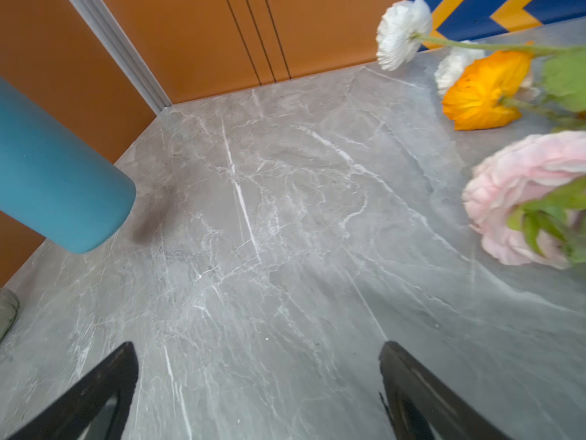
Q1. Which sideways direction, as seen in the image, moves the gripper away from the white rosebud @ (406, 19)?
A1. left

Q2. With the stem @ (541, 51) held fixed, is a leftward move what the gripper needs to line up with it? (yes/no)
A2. no

